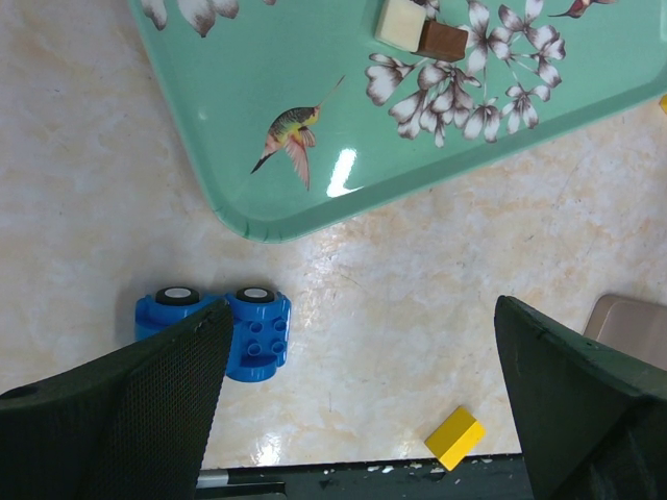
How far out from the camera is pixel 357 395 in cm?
37.4

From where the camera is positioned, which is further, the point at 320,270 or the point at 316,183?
the point at 320,270

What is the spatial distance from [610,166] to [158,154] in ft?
1.290

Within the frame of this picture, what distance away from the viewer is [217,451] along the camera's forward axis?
0.339 meters

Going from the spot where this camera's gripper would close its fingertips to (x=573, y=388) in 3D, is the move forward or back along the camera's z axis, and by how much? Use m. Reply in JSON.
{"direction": "back", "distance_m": 0.060}

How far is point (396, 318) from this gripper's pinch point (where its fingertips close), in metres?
0.224

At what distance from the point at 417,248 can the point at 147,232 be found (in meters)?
0.194

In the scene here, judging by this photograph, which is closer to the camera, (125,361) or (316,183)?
(125,361)

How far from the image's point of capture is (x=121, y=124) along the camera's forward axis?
257 mm

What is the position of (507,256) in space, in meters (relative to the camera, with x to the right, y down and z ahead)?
(0.156, 0.006, 0.393)

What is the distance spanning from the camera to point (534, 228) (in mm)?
396

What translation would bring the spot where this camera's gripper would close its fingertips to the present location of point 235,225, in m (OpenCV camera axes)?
(-0.070, -0.034, 0.131)

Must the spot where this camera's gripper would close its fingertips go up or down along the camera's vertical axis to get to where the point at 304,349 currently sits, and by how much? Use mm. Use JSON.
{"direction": "down", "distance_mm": 56}

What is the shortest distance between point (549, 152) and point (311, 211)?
22.3cm

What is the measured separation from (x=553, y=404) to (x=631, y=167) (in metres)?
0.421

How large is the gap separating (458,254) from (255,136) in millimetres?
191

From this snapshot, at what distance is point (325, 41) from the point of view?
279mm

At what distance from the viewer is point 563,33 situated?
34.3cm

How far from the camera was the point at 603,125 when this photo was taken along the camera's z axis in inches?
15.49

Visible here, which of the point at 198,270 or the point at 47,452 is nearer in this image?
the point at 47,452

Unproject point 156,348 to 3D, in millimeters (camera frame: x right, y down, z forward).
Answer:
(-38, 21, 101)

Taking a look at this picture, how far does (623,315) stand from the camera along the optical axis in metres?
0.481

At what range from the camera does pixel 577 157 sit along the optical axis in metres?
0.392

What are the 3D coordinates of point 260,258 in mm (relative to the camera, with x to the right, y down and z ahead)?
(-49, 6, 309)

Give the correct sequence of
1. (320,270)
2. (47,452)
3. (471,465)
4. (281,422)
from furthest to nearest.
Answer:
(471,465) → (281,422) → (320,270) → (47,452)

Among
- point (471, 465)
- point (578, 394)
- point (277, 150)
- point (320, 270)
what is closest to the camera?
point (578, 394)
